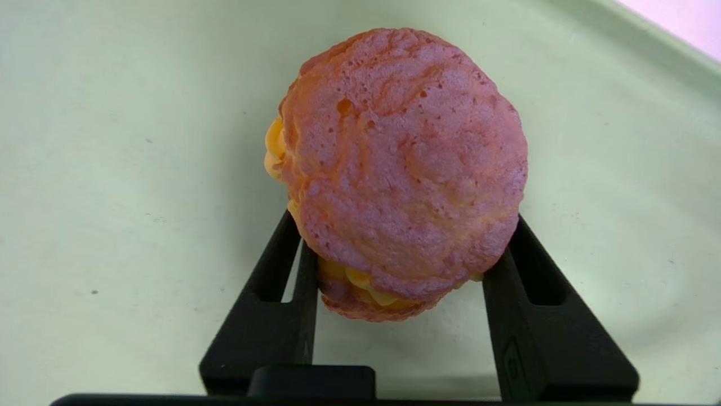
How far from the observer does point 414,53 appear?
3.44 inches

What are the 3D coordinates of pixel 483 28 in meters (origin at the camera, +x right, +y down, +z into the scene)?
(0.042, -0.062, 0.128)

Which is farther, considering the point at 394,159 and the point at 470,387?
the point at 470,387

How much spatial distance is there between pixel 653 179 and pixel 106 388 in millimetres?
229

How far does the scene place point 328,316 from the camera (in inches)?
5.59

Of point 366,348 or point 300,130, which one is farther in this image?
point 366,348

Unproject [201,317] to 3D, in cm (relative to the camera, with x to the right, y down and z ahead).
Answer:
(-6.4, 4.4, 14.4)

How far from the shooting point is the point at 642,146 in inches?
5.13

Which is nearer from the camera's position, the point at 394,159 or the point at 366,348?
the point at 394,159

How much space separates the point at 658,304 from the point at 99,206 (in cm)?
21.7

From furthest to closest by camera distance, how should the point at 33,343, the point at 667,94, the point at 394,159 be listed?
the point at 33,343 > the point at 667,94 > the point at 394,159

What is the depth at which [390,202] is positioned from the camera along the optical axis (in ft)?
0.278

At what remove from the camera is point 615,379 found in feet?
0.224

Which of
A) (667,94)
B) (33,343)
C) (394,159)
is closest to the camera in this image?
(394,159)

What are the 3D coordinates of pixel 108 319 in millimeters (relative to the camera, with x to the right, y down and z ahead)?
(-103, 46, 146)

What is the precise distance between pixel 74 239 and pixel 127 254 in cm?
2.2

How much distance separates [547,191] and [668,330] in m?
0.072

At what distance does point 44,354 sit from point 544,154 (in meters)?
0.212

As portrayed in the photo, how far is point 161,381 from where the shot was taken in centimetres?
14.8

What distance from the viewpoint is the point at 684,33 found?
126 millimetres

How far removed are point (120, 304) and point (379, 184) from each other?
126mm

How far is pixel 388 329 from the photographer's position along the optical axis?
14.1cm

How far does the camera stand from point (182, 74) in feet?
0.437
